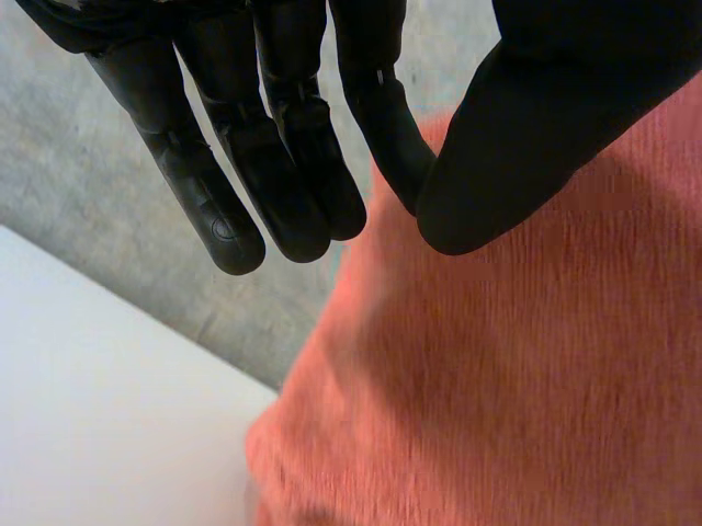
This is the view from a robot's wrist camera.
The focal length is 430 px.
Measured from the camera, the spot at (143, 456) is 25.3 centimeters away.
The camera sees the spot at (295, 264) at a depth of 45.4 centimeters.
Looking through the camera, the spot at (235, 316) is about 45.1 centimeters away.
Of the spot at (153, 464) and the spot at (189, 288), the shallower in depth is the spot at (153, 464).
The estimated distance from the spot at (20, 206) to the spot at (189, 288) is 17.8 centimeters.
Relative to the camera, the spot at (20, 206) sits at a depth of 41.7 centimeters.
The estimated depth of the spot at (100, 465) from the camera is 23.0 centimeters.
